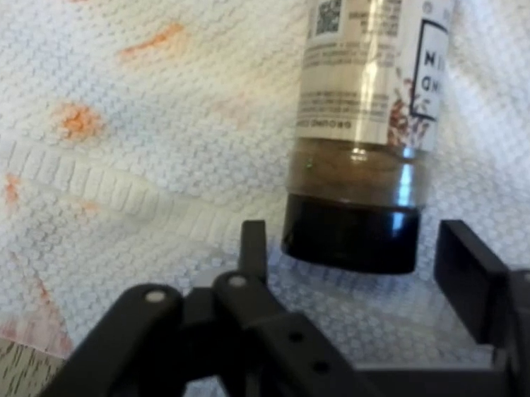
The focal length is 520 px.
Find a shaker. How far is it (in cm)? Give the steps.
Position in the image: (369, 72)
Endpoints: (299, 89), (441, 107)
Size in pixels = √((441 − 299)² + (107 − 89)²) = 143 px
Actual size ≈ 4.5 cm
Distance = focal length × actual size ÷ size in pixels = 520 × 4.5 ÷ 143 = 16.4 cm
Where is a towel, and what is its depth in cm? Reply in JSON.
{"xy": [201, 99], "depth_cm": 19.0}
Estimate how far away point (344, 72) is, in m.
0.156
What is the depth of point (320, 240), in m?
0.154
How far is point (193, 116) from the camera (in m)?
0.190
